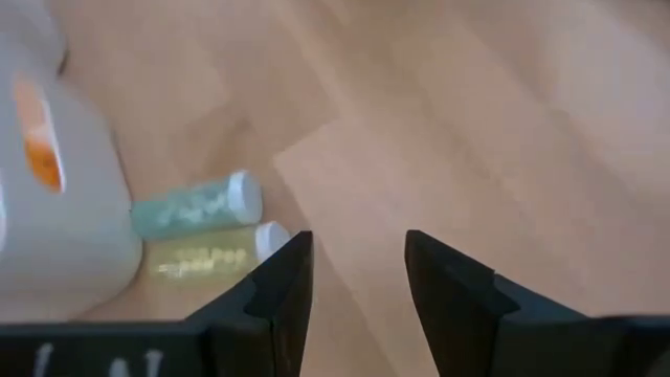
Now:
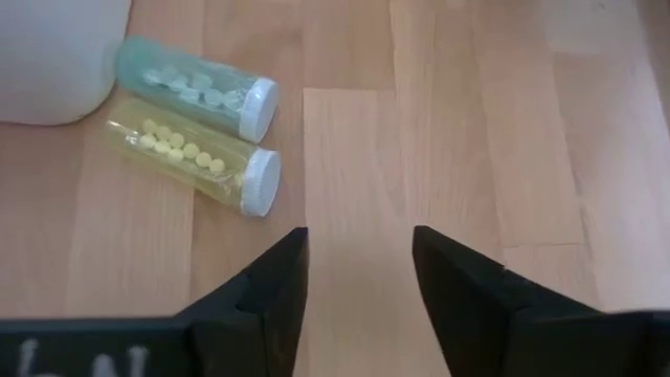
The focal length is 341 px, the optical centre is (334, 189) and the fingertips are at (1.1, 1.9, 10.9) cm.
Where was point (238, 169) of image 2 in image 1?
[252, 250]
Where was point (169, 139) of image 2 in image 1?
[198, 256]
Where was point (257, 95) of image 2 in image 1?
[235, 188]
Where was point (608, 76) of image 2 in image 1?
out of view
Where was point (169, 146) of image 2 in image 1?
[200, 261]
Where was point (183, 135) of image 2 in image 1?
[206, 247]
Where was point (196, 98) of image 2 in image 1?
[200, 216]
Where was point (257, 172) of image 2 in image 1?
[264, 245]
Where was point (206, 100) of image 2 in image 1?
[207, 212]
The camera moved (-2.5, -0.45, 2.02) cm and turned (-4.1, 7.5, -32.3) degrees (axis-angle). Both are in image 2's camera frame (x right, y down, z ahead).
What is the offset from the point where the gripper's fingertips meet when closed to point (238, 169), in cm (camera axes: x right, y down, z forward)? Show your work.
Match in image 1: (252, 250)
Lens distortion: small
With the camera's turn undone = (252, 250) rotated by (4.1, -7.5, 32.3) degrees = (191, 161)
Shift in x = 191 - 238 = -47 px
Pixels from centre = 191 - 334 = -143 px
Depth = (focal length * move right - pixels from centre * move ahead) / shift = (341 * (-2.5) - (-143) * 2.02) / (-47) = (-852.5 - (-288.86)) / (-47) = -563.64 / (-47) = 12.0 cm
Right of the camera = (x - centre x) * depth / focal length = (238 - 334) * 12.0 / 341 = -3.4 cm
Down from the camera = (y - centre y) * depth / focal length = (169 - 189) * 12.0 / 341 = -0.7 cm
Offset = (right, down, depth) - fingertips = (-3.4, -0.7, 12.0) - (1.1, 1.9, 10.9) = (-4.5, -2.6, 1.1) cm
Between the fingers? no
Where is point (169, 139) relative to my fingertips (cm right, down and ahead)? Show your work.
Match in image 1: (198, 256)
Lens distortion: small
With the camera's turn undone = (198, 256) rotated by (4.1, -7.5, 32.3) degrees = (137, 135)
Shift in x = 137 - 169 = -32 px
Pixels from centre = 137 - 334 = -197 px
Depth = (focal length * move right - pixels from centre * move ahead) / shift = (341 * (-2.5) - (-197) * 2.02) / (-32) = (-852.5 - (-397.94)) / (-32) = -454.56 / (-32) = 14.2 cm
Right of the camera = (x - centre x) * depth / focal length = (169 - 334) * 14.2 / 341 = -6.9 cm
Down from the camera = (y - centre y) * depth / focal length = (139 - 189) * 14.2 / 341 = -2.1 cm
Offset = (right, down, depth) - fingertips = (-6.9, -2.1, 14.2) - (1.1, 1.9, 10.9) = (-8.0, -4.0, 3.3) cm
Between the fingers? no
